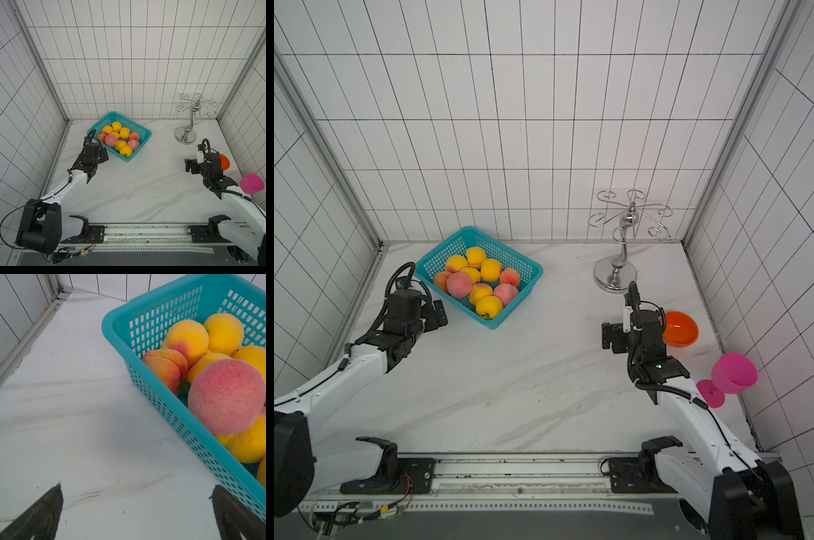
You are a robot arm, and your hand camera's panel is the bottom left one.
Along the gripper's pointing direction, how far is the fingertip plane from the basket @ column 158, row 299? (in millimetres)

202 mm

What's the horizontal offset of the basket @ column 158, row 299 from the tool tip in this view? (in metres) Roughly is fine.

right 0.04 m

